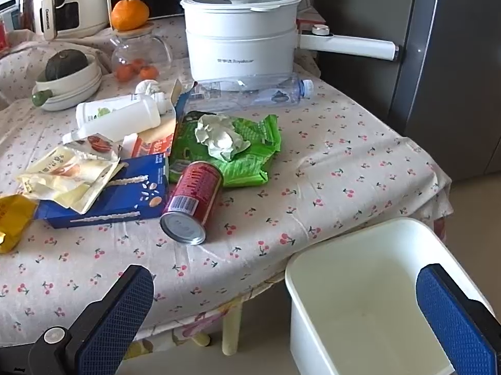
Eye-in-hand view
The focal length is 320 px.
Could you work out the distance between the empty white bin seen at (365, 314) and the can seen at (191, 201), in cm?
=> About 38.2 centimeters apart.
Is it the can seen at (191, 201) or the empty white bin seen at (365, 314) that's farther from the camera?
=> The farther one is the empty white bin.
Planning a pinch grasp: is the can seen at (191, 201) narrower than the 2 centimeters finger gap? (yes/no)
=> No.
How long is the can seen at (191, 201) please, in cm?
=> Looks like 9.4 centimeters.
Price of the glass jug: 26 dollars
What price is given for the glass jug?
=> The glass jug is priced at 26 dollars.
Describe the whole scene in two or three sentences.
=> A table covered with a floral cloth holds a pile of packaging, including wrappers, a can and a clear plastic bottle, with a white pot and other kitchen items behind it. An empty white bin stands beside the table. Two dark gripper fingers with blue pads show at the bottom of the view.
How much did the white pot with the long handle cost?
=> The photo doesn't show what the pot cost, so I can't tell.
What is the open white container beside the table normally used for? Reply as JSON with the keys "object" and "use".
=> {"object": "bin", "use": "holding rubbish"}
